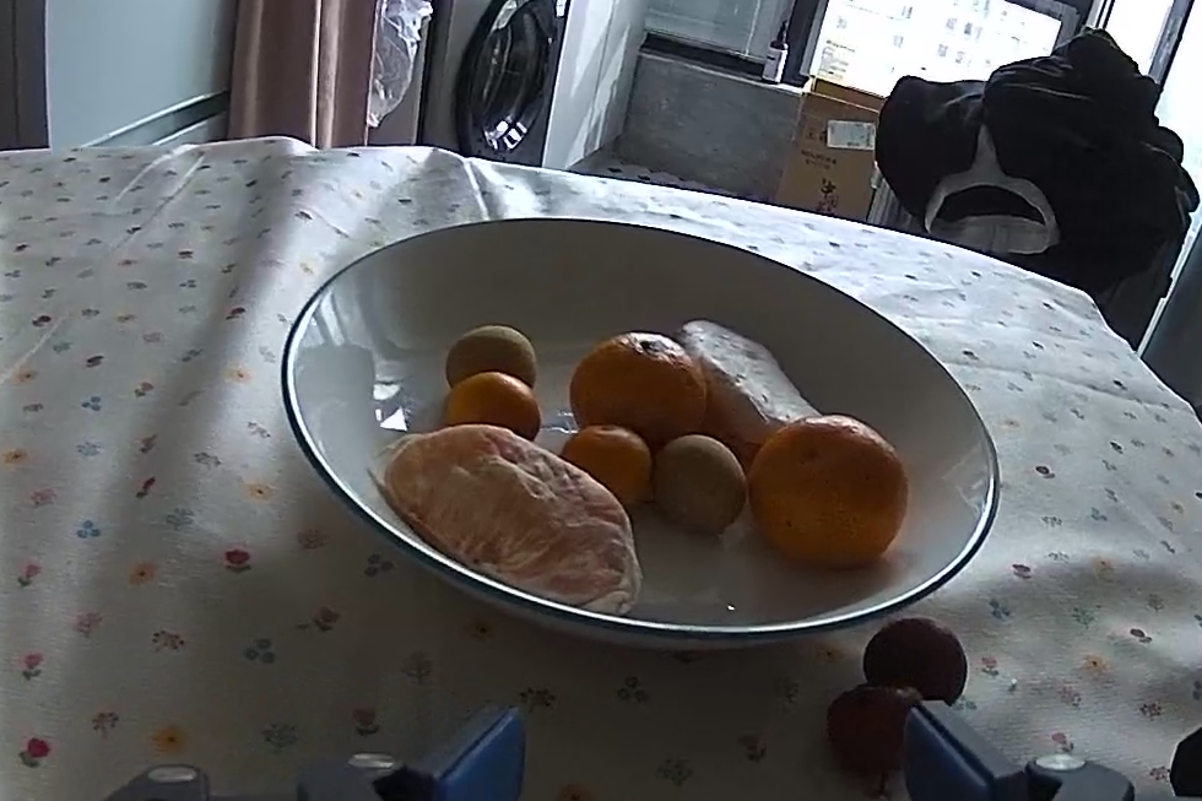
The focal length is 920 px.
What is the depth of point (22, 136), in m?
0.693
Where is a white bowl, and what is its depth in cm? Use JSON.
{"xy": [371, 339], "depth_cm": 26.1}
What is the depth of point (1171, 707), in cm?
24.8
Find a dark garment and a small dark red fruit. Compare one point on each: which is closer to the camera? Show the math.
Dark garment: at (1072, 118), depth ≈ 105.5 cm
Small dark red fruit: at (922, 655), depth ≈ 21.6 cm
Comparison: 21.6 < 105.5
Closer: small dark red fruit
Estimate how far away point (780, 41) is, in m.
2.533
